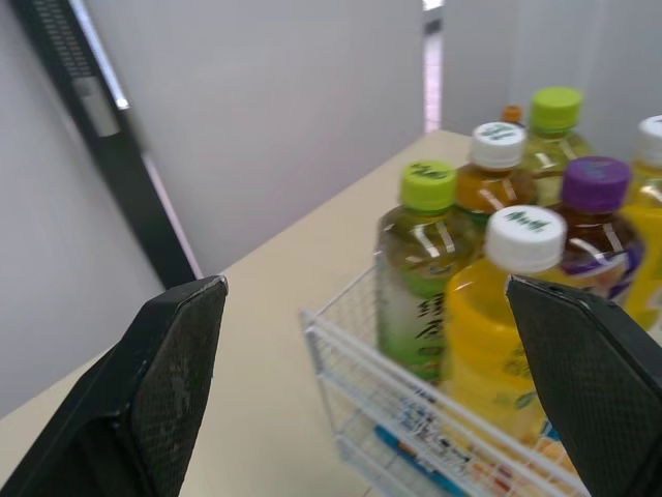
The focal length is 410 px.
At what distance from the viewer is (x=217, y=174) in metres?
0.749

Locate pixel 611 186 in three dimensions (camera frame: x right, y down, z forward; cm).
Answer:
(12.6, -2.8, 18.1)

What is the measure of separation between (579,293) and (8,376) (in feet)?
2.532

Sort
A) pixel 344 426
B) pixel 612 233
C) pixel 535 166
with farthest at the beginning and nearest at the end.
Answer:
pixel 344 426 → pixel 535 166 → pixel 612 233

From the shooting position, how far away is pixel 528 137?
0.896 ft

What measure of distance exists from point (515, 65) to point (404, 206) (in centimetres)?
91.6

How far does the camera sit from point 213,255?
0.806 meters

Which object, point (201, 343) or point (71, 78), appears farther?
point (71, 78)

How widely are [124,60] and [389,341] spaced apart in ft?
1.797

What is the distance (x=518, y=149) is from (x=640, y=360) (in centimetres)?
19.2

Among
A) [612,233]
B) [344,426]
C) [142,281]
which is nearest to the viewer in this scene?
[612,233]

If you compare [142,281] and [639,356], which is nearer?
[639,356]

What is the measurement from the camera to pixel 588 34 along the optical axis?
2.760ft

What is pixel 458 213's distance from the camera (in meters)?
0.230

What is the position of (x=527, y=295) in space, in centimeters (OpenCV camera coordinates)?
(4.6, 1.1, 9.6)

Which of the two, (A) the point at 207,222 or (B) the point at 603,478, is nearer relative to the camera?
(B) the point at 603,478

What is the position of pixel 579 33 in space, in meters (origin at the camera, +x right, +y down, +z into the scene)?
(0.522, -0.455, 0.846)

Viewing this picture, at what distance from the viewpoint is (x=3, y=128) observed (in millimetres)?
494

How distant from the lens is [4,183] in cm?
51.6

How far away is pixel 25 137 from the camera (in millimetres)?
512

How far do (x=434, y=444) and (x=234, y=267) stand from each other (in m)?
0.472

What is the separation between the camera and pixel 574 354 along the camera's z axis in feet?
0.248

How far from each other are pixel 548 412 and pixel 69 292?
0.710 meters
